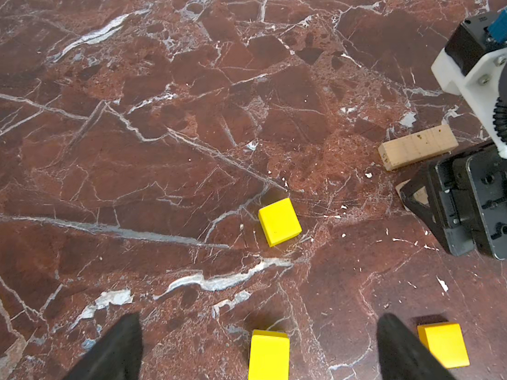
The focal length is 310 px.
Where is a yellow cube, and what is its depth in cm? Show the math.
Location: (268, 357)
Edge pixels: (249, 356), (289, 359)
Apparent size = √((289 − 249)² + (359 − 356)²) = 40 px
Physical size ≈ 3.1 cm
Depth = focal length × physical size / apparent size = 310 × 3.1 / 40 = 24.0 cm
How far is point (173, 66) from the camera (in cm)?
36.0
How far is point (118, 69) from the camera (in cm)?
35.8
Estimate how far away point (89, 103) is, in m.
0.34
